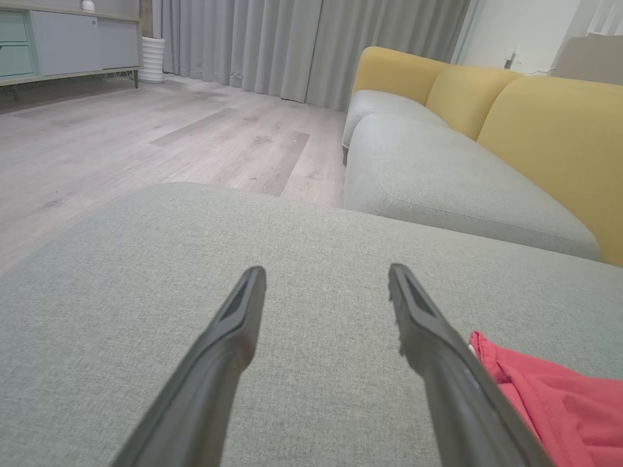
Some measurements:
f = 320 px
Point x=445, y=82 appears at a camera distance of 90.3 inches.
Point x=479, y=264 appears at a camera distance of 15.0 inches.
Point x=95, y=276 appears at a camera distance of 10.9 inches.
Point x=420, y=424 appears at a camera distance of 7.8 inches.
Point x=183, y=195 appears at a camera distance of 17.6 inches.
Point x=609, y=229 appears at a camera distance of 28.1 inches.
